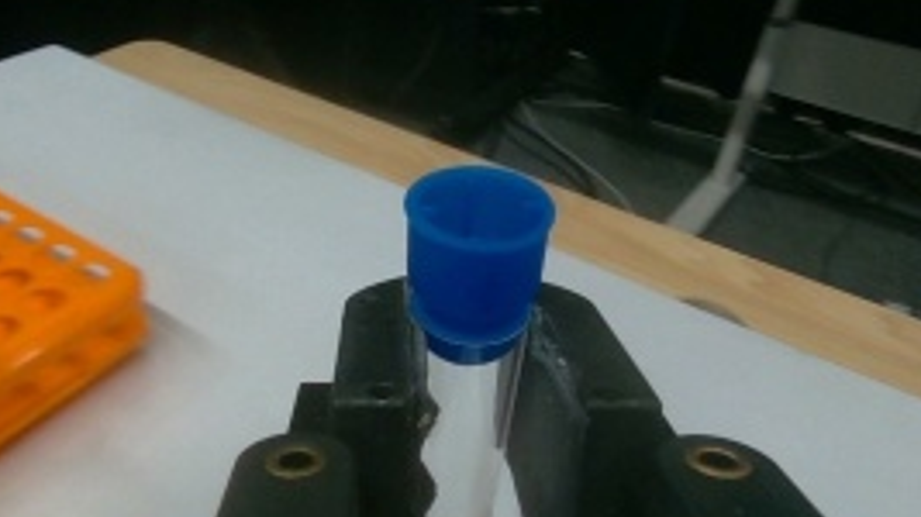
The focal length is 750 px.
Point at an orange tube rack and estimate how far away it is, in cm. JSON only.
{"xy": [12, 315], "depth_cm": 29.7}
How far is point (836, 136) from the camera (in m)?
1.875
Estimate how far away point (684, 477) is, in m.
0.065
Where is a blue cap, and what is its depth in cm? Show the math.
Location: (477, 208)
Edges: (479, 167), (479, 360)
Apparent size = 360 - 167 = 193 px
Real size ≈ 1.9 cm
Distance = focal length * real size / apparent size = 750 * 1.9 / 193 = 7.4 cm
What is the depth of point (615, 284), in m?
0.405
